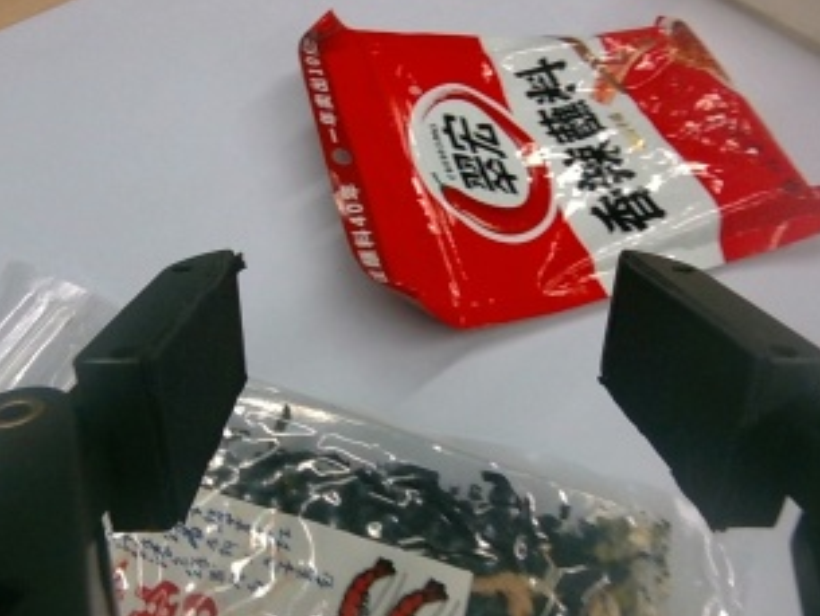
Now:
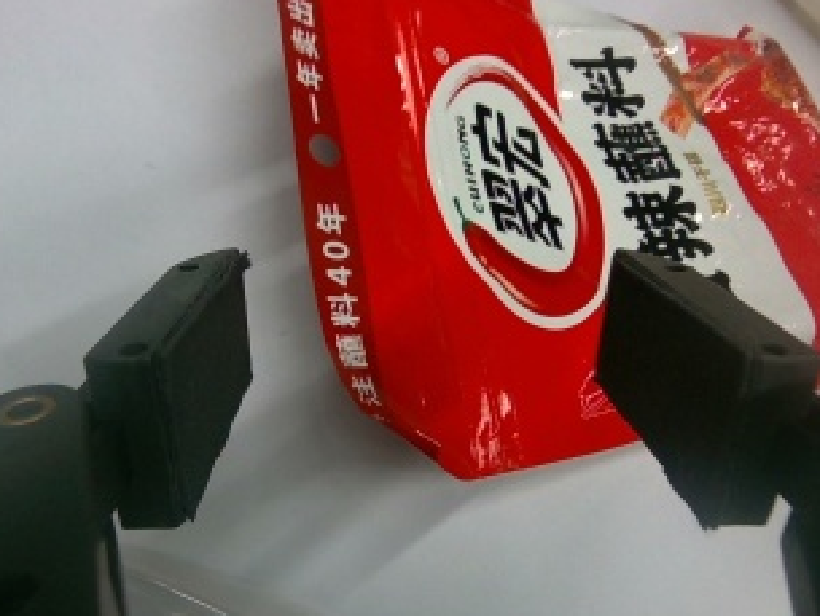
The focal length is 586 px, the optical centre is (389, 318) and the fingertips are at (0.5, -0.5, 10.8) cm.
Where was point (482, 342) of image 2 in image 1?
[460, 254]
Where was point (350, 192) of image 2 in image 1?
[361, 176]
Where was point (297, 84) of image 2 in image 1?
[321, 124]
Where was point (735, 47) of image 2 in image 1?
[646, 33]
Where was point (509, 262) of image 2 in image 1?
[476, 205]
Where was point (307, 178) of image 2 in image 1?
[333, 173]
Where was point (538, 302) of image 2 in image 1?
[500, 226]
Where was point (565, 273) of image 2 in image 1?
[521, 207]
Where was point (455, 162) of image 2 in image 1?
[432, 152]
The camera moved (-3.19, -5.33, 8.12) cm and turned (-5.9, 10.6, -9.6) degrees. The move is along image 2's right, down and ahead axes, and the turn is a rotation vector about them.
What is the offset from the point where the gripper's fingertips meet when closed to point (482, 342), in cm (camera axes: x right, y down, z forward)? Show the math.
Same point in image 1: (460, 254)
Lens distortion: small
Without the rotation = (460, 254) rotated by (5.9, -10.6, 9.6) degrees = (367, 197)
Shift in y = 197 - 342 = -145 px
Pixels from centre = 197 - 318 = -121 px
Depth = (focal length × move down - pixels from centre × move ahead) / shift = (586 × (-5.33) - (-121) × 8.12) / (-145) = (-3123.38 - (-982.52)) / (-145) = -2140.86 / (-145) = 14.8 cm
Right of the camera = (x - centre x) × depth / focal length = (482 - 389) × 14.8 / 586 = 2.3 cm
Down from the camera = (y - centre y) × depth / focal length = (342 - 318) × 14.8 / 586 = 0.6 cm
From the fingertips = (right, down, depth) - fingertips = (2.3, 0.6, 14.8) - (0.5, -0.5, 10.8) = (1.8, 1.1, 4.0) cm
Between the fingers? no
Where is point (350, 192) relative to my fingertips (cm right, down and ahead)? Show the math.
Same point in image 1: (361, 176)
Lens distortion: small
Without the rotation = (361, 176) rotated by (5.9, -10.6, 9.6) degrees = (279, 94)
Shift in y = 94 - 192 = -98 px
Pixels from centre = 94 - 318 = -224 px
Depth = (focal length × move down - pixels from centre × move ahead) / shift = (586 × (-5.33) - (-224) × 8.12) / (-98) = (-3123.38 - (-1818.88)) / (-98) = -1304.5 / (-98) = 13.3 cm
Right of the camera = (x - centre x) × depth / focal length = (350 - 389) × 13.3 / 586 = -0.9 cm
Down from the camera = (y - centre y) × depth / focal length = (192 - 318) × 13.3 / 586 = -2.9 cm
From the fingertips = (right, down, depth) - fingertips = (-0.9, -2.9, 13.3) - (0.5, -0.5, 10.8) = (-1.4, -2.4, 2.5) cm
Between the fingers? no
